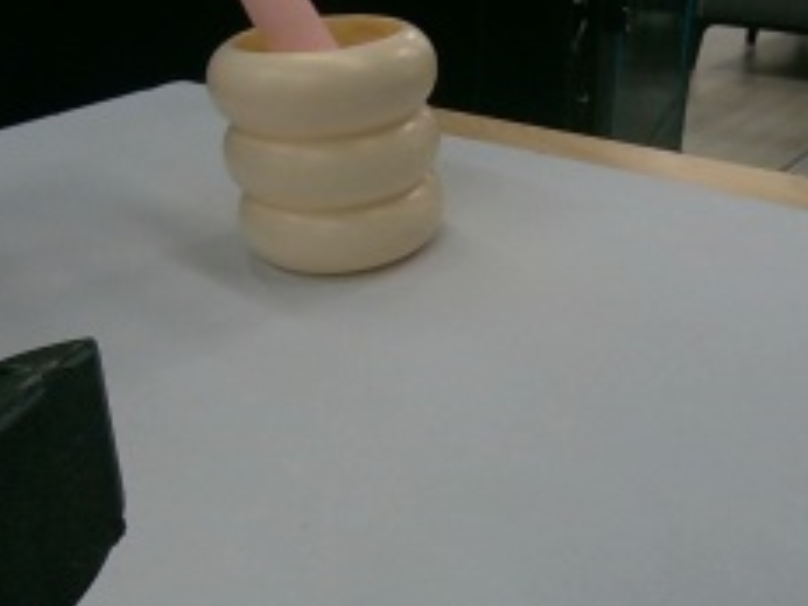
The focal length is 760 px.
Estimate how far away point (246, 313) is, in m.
0.34
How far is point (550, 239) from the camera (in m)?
0.38
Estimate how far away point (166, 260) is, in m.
0.39
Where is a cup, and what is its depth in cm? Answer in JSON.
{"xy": [330, 134], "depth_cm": 31.9}
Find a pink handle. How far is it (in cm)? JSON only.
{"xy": [274, 1], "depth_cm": 31.5}
